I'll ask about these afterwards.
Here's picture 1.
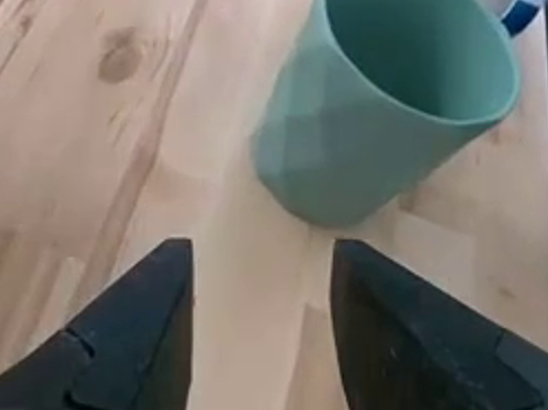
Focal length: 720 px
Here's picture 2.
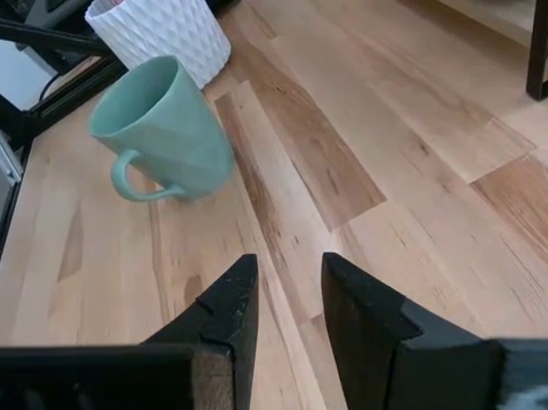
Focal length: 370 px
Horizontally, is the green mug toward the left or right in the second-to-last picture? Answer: right
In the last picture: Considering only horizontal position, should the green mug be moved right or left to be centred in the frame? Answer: right
